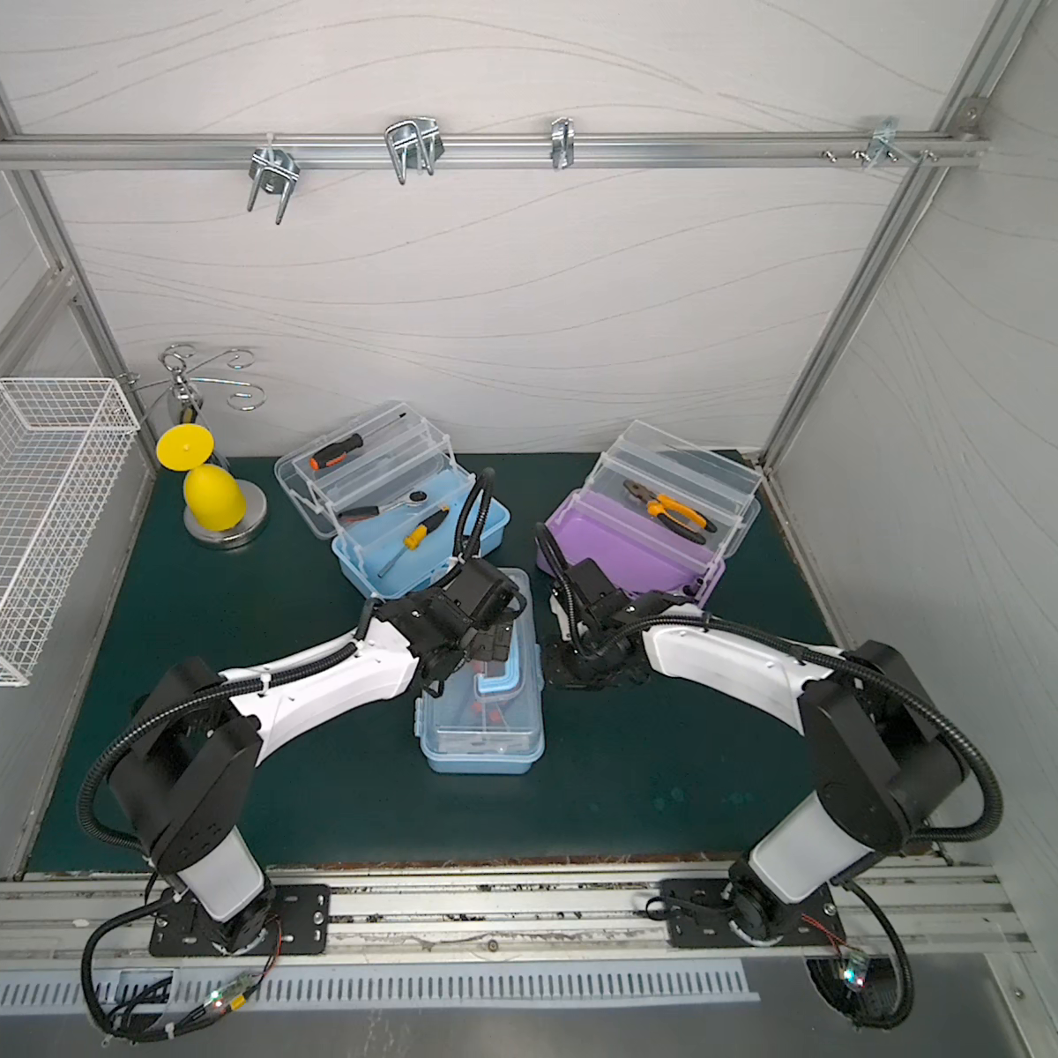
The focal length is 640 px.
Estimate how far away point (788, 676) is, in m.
0.511
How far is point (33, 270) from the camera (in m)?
0.889
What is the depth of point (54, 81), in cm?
78.6
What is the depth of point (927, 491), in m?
0.859
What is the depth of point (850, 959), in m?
0.731
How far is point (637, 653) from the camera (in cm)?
65.7
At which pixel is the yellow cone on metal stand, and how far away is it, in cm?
(221, 510), 97.1 cm
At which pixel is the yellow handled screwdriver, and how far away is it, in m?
(414, 539), 1.091 m
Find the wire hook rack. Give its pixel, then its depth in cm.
(180, 383), 91.7 cm
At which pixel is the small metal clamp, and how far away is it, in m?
(562, 150), 0.798 m
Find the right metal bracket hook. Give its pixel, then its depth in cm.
(885, 142), 78.5 cm
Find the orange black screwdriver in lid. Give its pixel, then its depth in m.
(333, 455), 1.030 m
